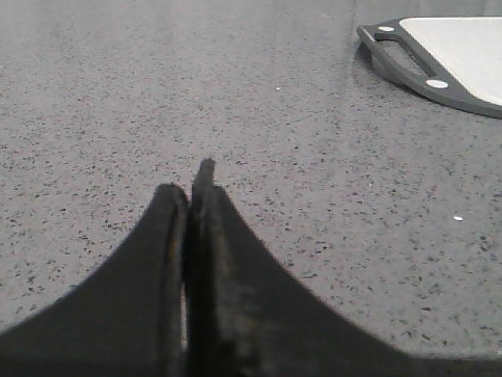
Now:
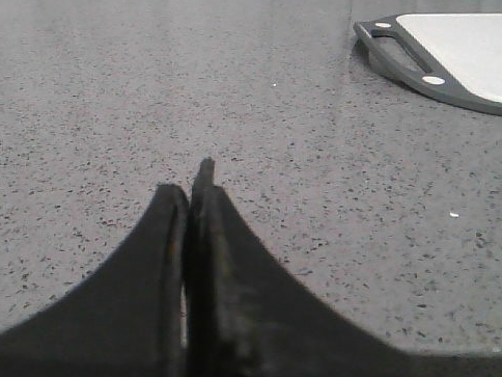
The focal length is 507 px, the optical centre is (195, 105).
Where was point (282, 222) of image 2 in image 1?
[286, 226]
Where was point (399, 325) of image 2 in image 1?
[404, 328]
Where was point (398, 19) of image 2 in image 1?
[402, 22]
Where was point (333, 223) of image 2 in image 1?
[337, 227]
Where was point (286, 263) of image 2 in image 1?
[291, 266]
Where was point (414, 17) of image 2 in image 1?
[417, 20]
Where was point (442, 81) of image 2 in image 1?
[445, 85]
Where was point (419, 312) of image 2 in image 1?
[423, 315]
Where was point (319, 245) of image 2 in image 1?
[324, 248]
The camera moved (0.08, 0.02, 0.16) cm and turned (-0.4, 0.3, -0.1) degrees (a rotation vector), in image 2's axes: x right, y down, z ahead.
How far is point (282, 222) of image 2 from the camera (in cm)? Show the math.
Same point in image 1: (286, 226)
Lens distortion: small
Without the rotation = (286, 226) rotated by (0.4, -0.3, 0.1) degrees = (283, 222)
Parallax in x = 283 − 282 = 1 px, too small to triangulate
Estimated depth ≈ 24.6 cm
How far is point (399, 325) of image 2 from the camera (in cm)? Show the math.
Same point in image 1: (404, 328)
Lens distortion: small
Without the rotation = (404, 328) rotated by (0.4, -0.3, 0.1) degrees = (400, 324)
Parallax in x = 400 − 399 = 1 px, too small to triangulate
Estimated depth ≈ 19.0 cm
